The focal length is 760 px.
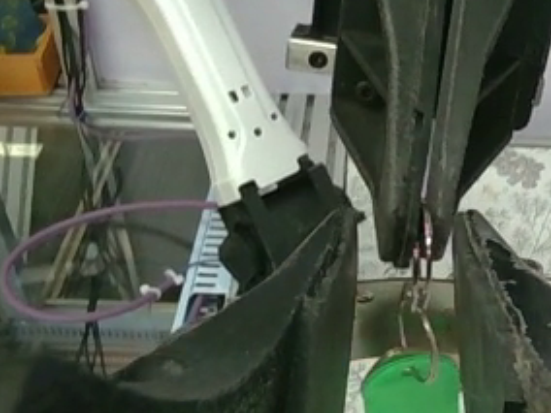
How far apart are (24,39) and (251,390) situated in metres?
0.890

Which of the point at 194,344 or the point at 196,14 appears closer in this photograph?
the point at 194,344

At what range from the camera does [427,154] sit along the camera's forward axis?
0.531 feet

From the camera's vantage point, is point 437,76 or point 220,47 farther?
point 220,47

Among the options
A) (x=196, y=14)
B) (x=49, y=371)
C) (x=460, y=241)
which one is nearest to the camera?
(x=49, y=371)

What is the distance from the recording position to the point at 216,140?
53.4cm

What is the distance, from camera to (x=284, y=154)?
21.36 inches

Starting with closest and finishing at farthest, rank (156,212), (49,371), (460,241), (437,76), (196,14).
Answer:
(49,371) → (460,241) → (437,76) → (196,14) → (156,212)

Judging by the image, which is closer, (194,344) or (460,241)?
(194,344)

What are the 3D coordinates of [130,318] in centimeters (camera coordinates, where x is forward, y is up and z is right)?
(65.7, -8.9, -11.4)

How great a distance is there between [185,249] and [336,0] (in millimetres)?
507

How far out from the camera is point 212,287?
2.220 ft

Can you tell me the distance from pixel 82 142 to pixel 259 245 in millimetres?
355

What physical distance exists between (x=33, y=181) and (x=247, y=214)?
0.331 m

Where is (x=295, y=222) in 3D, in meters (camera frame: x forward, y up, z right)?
(0.535, -0.010, 0.015)

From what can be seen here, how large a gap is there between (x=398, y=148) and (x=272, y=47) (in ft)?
2.305

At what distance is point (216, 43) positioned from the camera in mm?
529

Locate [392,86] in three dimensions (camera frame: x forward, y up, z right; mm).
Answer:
(166, 27, 26)

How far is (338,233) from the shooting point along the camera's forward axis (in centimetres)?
13.1

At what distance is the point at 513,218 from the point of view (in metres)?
0.717

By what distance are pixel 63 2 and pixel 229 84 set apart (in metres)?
0.353

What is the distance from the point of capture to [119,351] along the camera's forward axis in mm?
636

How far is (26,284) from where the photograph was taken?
69.1 centimetres
